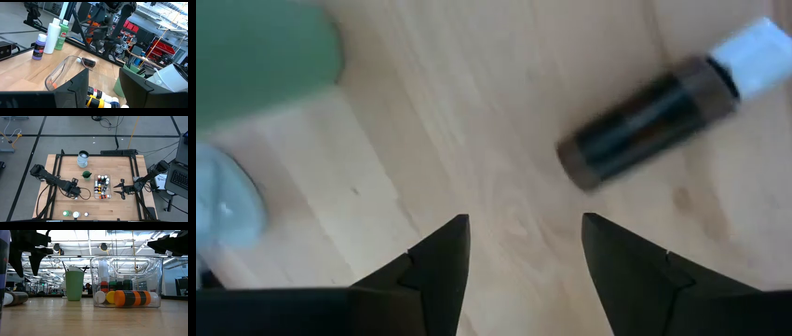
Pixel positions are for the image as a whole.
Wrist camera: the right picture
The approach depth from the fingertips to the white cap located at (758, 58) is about 4 cm.
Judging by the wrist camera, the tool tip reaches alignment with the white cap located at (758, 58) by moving up.
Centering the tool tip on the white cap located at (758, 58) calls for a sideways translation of 10 cm to the right.
